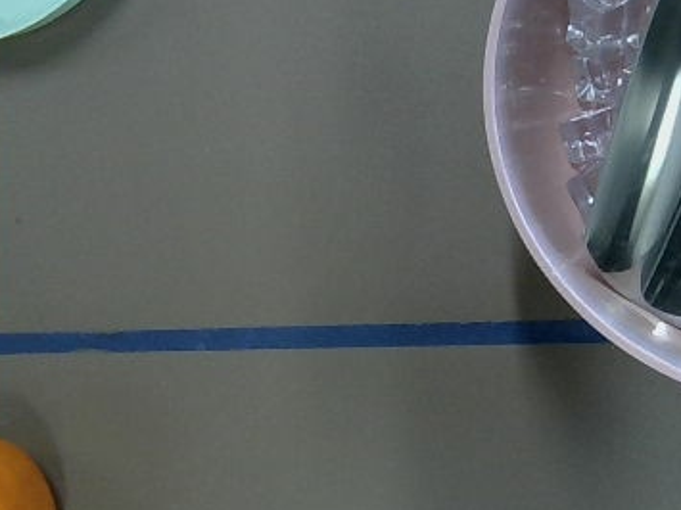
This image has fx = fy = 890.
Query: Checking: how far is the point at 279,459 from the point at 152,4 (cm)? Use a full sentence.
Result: The point at 279,459 and the point at 152,4 are 21.5 centimetres apart.
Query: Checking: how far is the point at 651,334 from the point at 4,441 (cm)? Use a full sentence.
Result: The point at 651,334 and the point at 4,441 are 29.0 centimetres apart.
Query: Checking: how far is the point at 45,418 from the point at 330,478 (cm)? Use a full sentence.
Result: The point at 45,418 and the point at 330,478 are 13.9 centimetres apart.
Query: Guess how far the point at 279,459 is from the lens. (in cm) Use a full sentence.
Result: The camera is separated from the point at 279,459 by 39.5 centimetres.
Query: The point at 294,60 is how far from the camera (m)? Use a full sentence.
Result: The point at 294,60 appears at a camera distance of 0.399 metres.
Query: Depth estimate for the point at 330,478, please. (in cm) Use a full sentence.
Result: Looking through the camera, the point at 330,478 is about 38.8 centimetres away.
